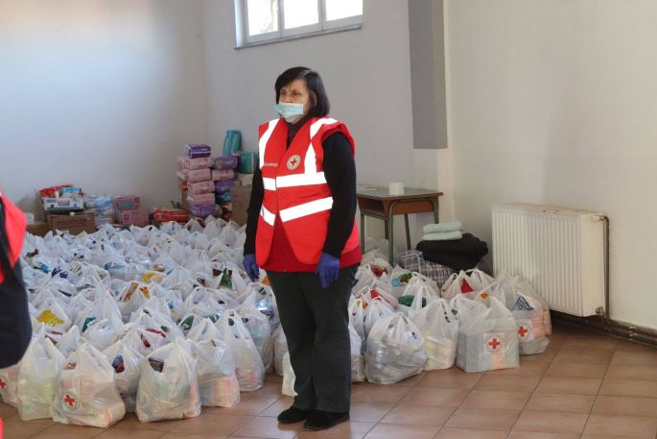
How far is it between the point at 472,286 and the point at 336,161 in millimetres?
1716

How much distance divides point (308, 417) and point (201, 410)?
0.47 meters

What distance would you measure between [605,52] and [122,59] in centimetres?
505

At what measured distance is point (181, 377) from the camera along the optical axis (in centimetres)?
325

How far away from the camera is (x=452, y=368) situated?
3754mm

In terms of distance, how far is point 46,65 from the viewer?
7411 mm

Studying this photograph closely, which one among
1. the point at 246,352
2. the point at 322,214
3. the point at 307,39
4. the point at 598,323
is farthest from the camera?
the point at 307,39

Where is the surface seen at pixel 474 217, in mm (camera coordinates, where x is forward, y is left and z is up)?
(5191, -895, 12)

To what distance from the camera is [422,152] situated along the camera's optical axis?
18.0 ft

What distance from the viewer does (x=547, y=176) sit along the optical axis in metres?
4.50

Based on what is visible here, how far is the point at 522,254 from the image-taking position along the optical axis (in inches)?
176

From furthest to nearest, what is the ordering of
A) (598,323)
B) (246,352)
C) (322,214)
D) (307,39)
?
(307,39) > (598,323) > (246,352) > (322,214)

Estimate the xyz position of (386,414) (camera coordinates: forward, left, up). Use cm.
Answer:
(323, -22, -74)

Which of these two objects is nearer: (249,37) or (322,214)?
(322,214)

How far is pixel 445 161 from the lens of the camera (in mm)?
5339

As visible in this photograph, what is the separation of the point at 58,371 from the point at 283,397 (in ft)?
2.98

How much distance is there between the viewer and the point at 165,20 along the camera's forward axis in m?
8.09

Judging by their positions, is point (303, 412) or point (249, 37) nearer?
point (303, 412)

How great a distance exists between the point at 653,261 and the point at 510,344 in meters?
0.81

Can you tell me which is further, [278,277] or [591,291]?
[591,291]

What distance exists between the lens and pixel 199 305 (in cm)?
400

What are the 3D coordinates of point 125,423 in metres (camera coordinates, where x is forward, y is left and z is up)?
(3.28, 0.79, -0.79)

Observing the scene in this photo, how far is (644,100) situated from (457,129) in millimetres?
1545
